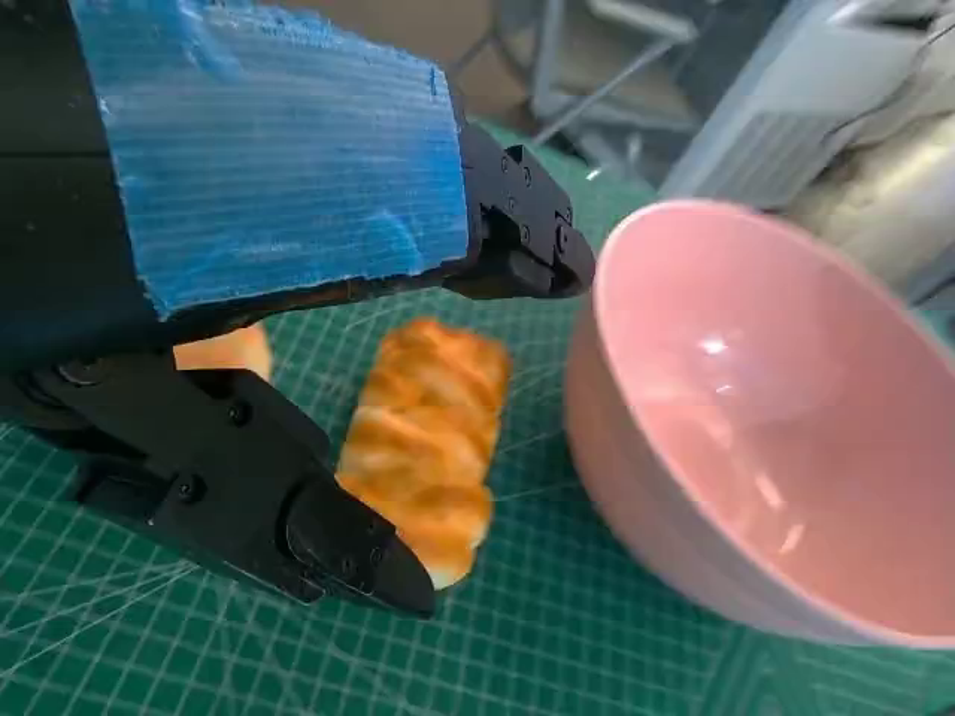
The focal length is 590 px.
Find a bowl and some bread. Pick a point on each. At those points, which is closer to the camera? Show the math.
Bowl: pixel (776, 433), depth: about 31.7 cm
Bread: pixel (426, 439), depth: about 21.4 cm
Comparison: 21.4 < 31.7
Closer to the camera: bread
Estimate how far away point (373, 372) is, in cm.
23.7
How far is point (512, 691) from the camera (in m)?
0.217
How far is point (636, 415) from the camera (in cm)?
18.7
